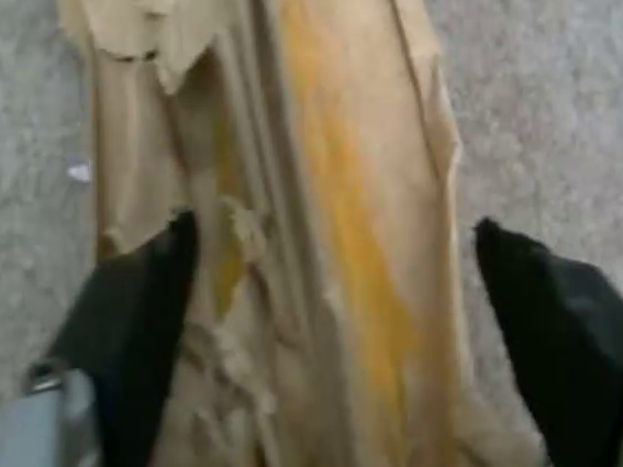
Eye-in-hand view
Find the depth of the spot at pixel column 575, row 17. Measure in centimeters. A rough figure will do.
~18 cm.
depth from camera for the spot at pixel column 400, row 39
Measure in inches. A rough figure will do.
~6 in.
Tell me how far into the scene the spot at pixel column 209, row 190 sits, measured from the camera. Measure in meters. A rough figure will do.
~0.13 m.
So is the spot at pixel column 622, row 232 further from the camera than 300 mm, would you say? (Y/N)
N.
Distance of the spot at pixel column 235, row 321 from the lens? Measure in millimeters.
~123 mm.
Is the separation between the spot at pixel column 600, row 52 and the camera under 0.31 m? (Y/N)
Y.
